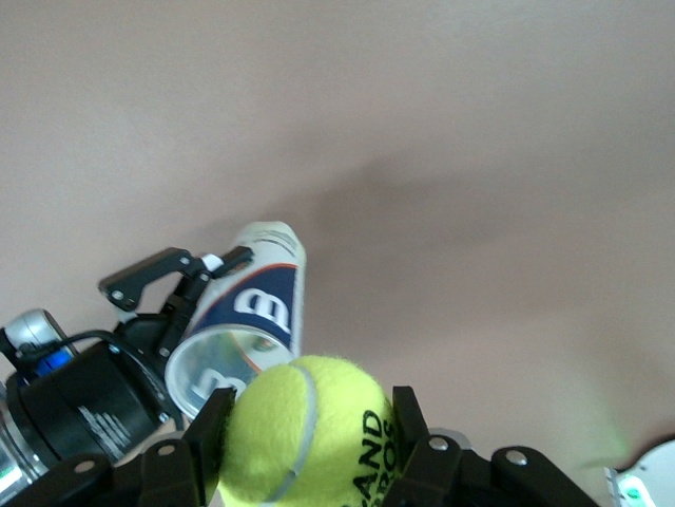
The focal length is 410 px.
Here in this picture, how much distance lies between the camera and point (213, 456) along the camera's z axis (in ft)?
0.419

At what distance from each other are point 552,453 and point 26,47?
84.2 cm

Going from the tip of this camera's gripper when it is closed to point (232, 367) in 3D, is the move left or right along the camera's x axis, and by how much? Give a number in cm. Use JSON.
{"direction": "left", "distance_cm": 5.7}

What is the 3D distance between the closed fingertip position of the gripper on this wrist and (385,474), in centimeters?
4.9

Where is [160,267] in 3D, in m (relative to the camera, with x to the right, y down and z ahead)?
(-0.132, 0.009, 0.301)

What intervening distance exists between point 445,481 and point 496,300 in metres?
0.431

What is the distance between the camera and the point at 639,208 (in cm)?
42.1

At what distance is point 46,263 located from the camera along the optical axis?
57.0 centimetres

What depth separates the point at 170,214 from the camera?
0.508m

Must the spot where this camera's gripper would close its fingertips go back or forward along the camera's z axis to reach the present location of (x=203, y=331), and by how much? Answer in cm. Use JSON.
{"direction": "forward", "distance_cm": 8.8}

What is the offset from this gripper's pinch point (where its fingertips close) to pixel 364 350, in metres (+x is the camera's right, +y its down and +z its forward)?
(0.044, 0.069, 0.389)

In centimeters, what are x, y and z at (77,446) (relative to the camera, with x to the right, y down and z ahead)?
(-16.6, 12.1, 25.6)

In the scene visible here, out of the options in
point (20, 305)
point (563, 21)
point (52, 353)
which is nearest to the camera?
point (52, 353)

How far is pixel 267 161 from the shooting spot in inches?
18.13

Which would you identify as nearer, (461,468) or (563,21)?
(461,468)

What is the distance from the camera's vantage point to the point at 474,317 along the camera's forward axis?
507mm

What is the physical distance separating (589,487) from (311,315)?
19.42 inches

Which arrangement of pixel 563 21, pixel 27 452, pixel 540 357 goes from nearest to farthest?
pixel 27 452 → pixel 563 21 → pixel 540 357

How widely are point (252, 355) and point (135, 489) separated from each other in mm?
155

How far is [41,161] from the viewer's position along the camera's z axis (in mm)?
502

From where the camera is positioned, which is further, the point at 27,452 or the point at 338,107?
the point at 338,107

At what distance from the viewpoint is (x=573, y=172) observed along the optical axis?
41.6 centimetres

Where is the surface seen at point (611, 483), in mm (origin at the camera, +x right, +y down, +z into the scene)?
(388, 326, 578)

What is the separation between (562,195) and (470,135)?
0.118 meters

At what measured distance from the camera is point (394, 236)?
1.563ft

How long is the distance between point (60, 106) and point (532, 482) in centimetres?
57.1
